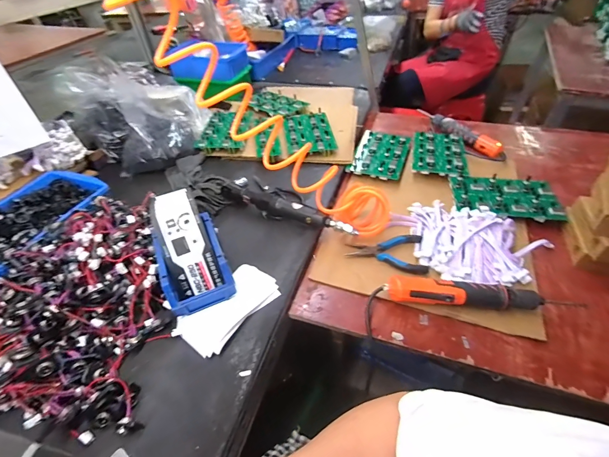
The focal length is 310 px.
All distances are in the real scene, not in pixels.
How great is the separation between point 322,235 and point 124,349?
393mm

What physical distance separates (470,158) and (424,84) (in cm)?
125.0

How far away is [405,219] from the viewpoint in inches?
25.88

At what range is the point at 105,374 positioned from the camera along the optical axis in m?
0.42

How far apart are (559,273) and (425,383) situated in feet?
1.84

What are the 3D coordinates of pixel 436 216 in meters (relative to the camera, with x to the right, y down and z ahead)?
(0.278, -0.024, 0.649)

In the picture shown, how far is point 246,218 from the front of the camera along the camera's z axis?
0.66 m

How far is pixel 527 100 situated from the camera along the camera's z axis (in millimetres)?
2037

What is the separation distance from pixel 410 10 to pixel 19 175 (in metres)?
2.52

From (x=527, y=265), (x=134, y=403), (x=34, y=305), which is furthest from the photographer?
(x=527, y=265)

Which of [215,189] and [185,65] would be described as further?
[185,65]

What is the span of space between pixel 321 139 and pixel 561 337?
2.076ft

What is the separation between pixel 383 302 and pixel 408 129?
2.093ft

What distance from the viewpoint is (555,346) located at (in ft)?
1.56

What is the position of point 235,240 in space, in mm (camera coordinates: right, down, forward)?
(-142, 25, 630)

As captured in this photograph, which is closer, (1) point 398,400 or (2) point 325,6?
(1) point 398,400

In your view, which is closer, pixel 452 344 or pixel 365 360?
pixel 452 344

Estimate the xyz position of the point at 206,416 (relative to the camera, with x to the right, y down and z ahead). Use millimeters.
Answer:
(-126, 242, 397)

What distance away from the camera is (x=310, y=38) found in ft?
5.05

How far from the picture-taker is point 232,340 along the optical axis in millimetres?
470

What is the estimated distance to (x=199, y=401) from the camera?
410 mm

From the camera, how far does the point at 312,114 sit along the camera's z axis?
36.26 inches

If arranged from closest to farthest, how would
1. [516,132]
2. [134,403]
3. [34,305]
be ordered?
[134,403] → [34,305] → [516,132]
